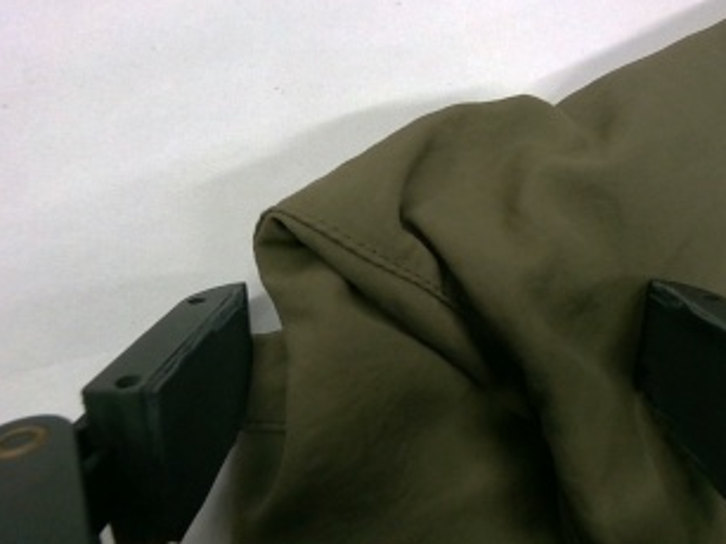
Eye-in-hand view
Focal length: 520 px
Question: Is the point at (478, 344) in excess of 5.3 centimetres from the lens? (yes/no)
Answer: yes

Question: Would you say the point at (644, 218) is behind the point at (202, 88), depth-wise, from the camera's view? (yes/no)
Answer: no

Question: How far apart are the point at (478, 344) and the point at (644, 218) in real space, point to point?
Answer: The actual distance between the point at (478, 344) and the point at (644, 218) is close to 4.1 centimetres.

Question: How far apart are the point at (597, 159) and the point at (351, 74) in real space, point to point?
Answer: Straight-line distance, the point at (597, 159) to the point at (351, 74): 5.9 centimetres.

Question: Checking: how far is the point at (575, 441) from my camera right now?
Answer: As far as I can tell, the point at (575, 441) is 8.4 centimetres from the camera.

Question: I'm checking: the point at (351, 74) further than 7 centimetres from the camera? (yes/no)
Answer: yes

